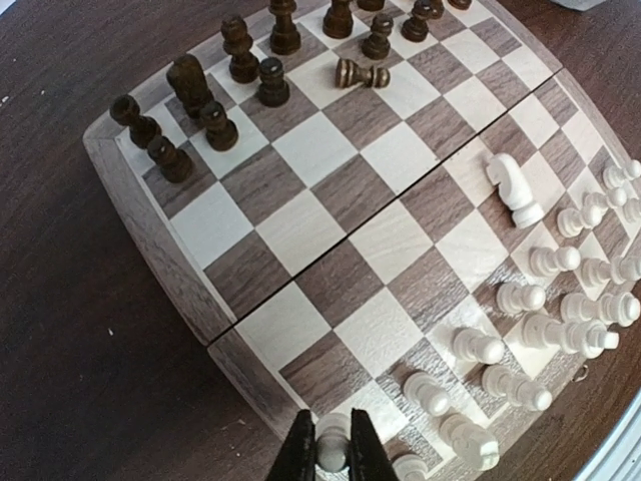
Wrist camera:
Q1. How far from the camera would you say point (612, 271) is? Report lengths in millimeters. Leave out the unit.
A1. 134

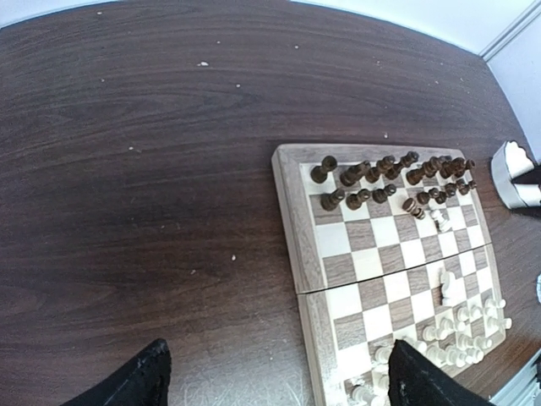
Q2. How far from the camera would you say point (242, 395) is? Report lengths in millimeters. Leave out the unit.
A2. 219

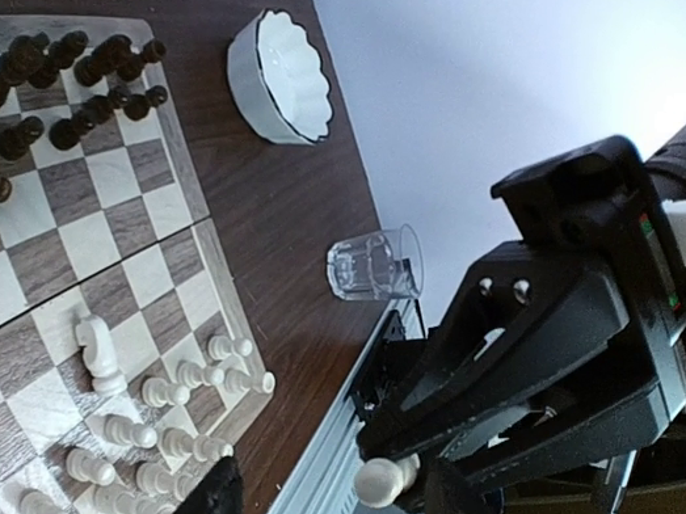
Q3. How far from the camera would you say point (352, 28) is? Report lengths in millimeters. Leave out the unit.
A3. 626

